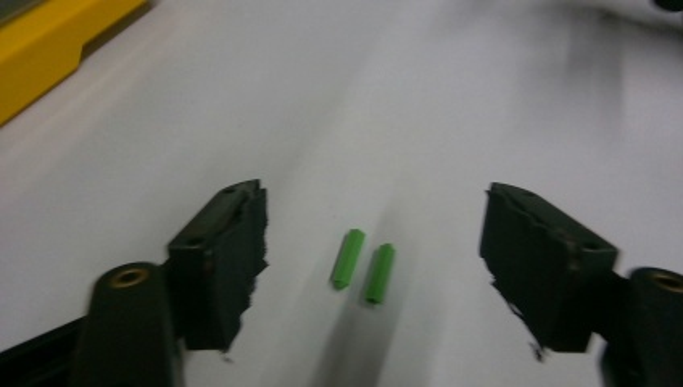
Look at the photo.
### Find the desk and give the pixel.
(451, 97)

### Is distance camera to point (57, 165) smaller than 7.4 centimetres?
No

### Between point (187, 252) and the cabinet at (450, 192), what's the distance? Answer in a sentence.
I don't see any cabinet in this image.

